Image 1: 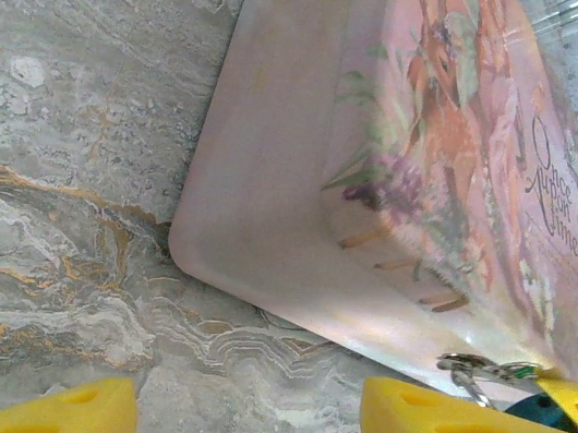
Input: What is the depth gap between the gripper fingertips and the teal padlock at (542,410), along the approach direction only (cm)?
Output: 5
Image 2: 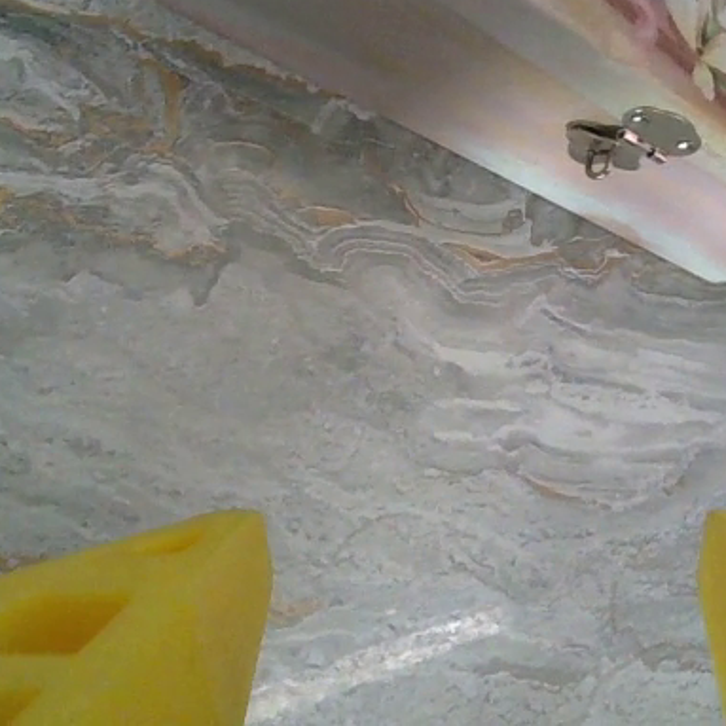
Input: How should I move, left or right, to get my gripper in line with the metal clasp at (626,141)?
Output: right
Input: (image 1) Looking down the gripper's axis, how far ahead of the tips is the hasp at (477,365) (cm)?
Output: 5
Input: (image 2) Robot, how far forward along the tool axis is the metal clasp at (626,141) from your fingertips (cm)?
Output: 11
